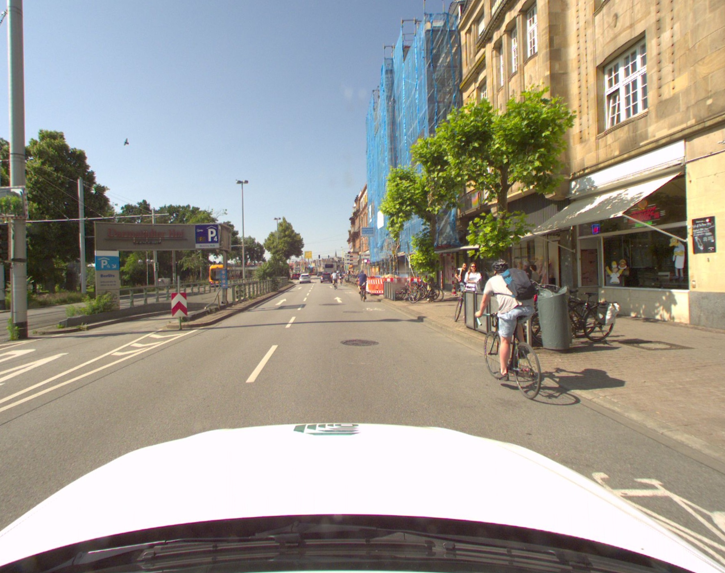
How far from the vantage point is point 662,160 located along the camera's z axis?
10.2m

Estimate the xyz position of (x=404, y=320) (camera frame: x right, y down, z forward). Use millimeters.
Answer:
(1243, 1085, 13232)

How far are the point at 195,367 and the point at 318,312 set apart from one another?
8983mm

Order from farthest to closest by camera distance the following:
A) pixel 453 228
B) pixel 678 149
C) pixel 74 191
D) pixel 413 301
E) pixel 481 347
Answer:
pixel 74 191
pixel 453 228
pixel 413 301
pixel 678 149
pixel 481 347

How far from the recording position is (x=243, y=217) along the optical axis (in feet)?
149

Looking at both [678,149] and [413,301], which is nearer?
[678,149]

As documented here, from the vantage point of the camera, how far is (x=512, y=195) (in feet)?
53.6

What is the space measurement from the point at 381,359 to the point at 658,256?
11.8 metres

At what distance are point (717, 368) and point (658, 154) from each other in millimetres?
6377

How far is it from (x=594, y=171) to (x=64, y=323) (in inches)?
791

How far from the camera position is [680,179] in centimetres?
1031

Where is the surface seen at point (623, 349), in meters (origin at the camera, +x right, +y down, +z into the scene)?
(4.36, 1.05, 7.33)

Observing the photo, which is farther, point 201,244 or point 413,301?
point 413,301

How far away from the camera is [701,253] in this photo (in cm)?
939

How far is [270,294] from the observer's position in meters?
30.7

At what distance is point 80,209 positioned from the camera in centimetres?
3055

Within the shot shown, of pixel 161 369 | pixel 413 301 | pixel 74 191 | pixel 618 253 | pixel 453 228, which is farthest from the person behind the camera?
pixel 74 191

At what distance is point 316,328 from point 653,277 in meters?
9.54

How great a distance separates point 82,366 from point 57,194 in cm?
3243

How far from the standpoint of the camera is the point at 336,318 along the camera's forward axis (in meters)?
13.6

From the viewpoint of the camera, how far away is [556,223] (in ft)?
41.3

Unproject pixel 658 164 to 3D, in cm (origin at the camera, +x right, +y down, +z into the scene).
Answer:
(694, -288, 1023)

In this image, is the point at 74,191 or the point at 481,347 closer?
the point at 481,347
